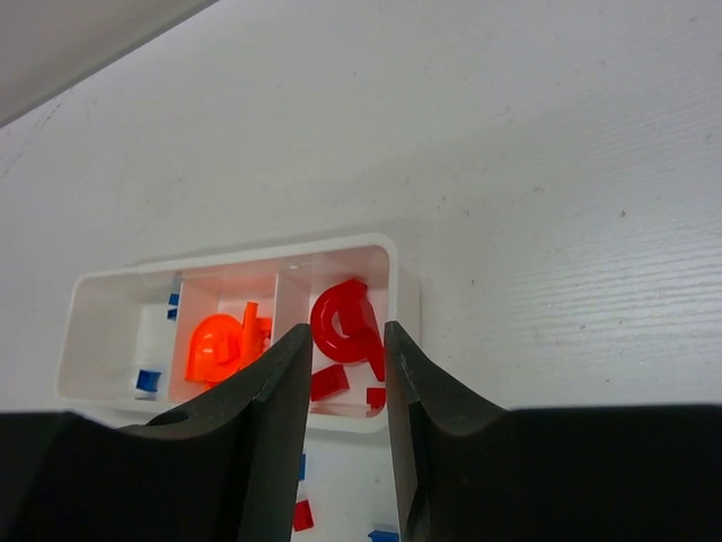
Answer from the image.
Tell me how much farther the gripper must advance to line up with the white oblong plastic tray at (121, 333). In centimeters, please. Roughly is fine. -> ~12 cm
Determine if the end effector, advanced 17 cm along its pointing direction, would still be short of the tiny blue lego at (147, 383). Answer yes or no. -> no
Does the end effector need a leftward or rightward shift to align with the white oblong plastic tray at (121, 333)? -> left
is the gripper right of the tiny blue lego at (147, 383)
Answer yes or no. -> yes
